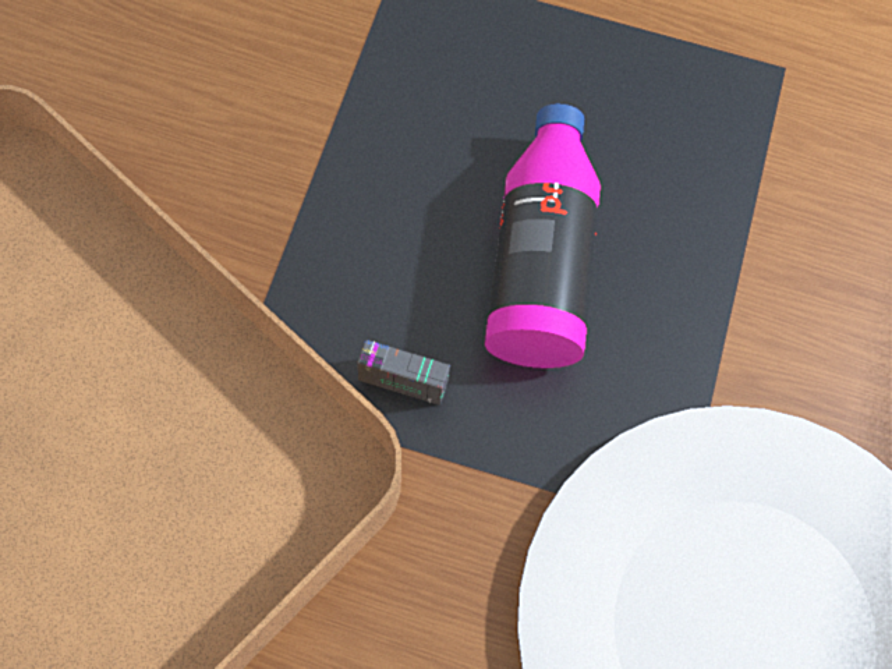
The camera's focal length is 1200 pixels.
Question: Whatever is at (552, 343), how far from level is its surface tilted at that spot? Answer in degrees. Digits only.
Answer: 90

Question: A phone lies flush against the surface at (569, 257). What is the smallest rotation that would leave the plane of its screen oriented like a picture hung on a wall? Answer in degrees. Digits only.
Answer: 64

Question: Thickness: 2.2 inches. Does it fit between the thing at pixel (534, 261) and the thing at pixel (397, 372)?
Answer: no

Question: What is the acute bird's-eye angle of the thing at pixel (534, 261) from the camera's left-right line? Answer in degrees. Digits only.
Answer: 82

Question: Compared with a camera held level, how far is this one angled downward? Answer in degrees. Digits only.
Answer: 68

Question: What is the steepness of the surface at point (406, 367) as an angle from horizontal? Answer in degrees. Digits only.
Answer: 1

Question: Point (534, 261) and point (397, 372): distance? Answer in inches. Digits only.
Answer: 4.0

